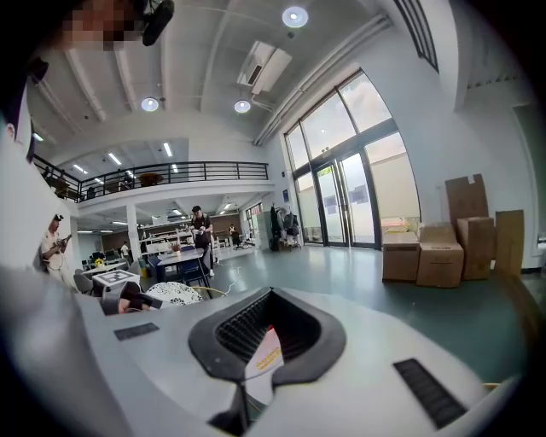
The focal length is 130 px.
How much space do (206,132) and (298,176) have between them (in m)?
3.976

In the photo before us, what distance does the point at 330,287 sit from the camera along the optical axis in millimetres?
1573

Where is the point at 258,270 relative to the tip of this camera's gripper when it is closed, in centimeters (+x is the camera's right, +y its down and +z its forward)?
(-33.2, 97.7, 262.8)

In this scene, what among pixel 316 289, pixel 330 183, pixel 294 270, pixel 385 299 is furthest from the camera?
pixel 330 183

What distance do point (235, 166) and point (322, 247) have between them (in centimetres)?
418.7

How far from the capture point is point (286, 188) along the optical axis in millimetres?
4455

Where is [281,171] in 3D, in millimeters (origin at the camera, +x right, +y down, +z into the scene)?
(307, -1900, 4499)

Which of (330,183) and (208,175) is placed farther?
(208,175)

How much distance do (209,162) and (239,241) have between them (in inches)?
156.60

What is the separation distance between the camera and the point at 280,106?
327.2cm

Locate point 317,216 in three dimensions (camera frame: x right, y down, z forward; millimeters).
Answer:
(1358, -212, 3840)

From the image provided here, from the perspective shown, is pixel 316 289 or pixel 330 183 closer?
pixel 316 289

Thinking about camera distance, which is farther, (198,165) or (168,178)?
(198,165)

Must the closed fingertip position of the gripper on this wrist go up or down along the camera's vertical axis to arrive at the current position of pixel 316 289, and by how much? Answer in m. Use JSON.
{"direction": "down", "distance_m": 0.849}

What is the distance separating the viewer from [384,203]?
7.180 feet

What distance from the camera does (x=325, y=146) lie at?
318.2 cm

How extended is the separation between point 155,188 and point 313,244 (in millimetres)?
5296

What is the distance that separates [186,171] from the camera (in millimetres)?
3845

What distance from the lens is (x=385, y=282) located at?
4.117ft

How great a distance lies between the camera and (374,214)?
238.9 centimetres

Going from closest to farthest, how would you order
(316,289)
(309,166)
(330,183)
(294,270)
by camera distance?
(316,289) < (294,270) < (330,183) < (309,166)

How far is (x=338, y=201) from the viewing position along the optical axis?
316.0 cm

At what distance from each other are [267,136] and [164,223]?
4.956 m

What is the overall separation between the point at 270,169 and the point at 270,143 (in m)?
1.087

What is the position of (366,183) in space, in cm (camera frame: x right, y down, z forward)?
(209.4, -90.9, 247.9)

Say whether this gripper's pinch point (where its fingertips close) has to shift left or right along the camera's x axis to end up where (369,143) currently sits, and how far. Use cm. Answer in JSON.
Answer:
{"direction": "right", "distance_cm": 212.5}

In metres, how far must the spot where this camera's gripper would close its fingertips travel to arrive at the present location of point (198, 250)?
2.443
